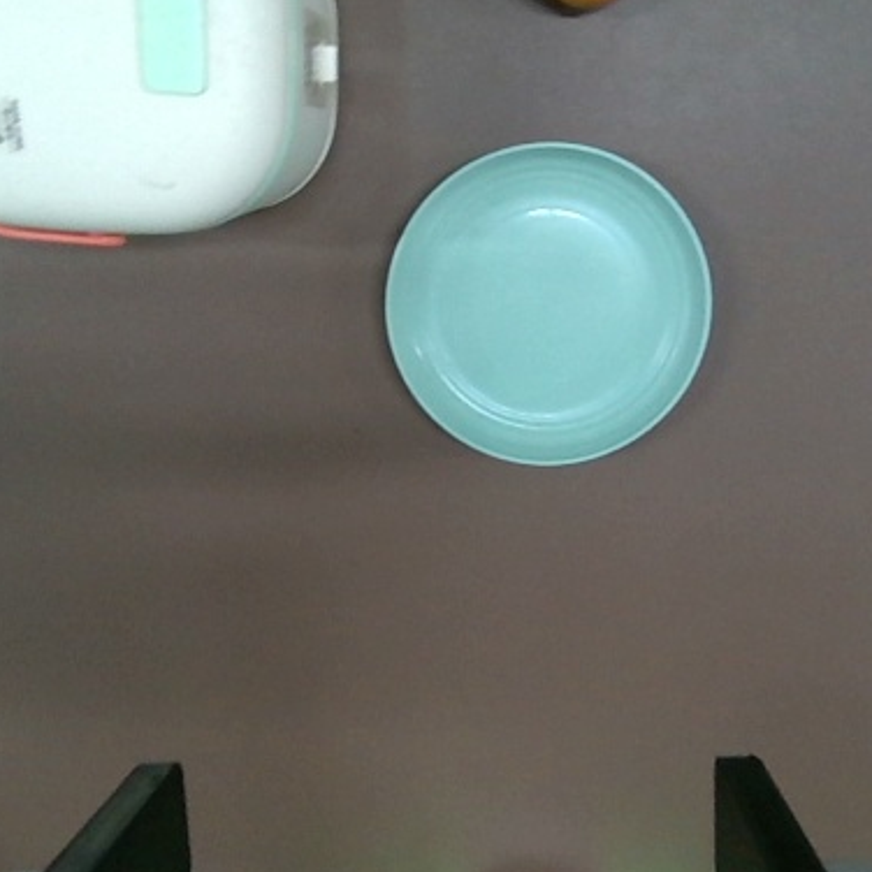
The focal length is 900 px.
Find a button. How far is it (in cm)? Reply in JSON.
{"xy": [175, 35], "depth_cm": 35.1}
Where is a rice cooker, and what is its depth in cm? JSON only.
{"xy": [68, 59], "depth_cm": 35.3}
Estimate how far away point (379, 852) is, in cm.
69.6
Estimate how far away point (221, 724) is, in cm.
66.1
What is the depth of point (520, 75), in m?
0.53
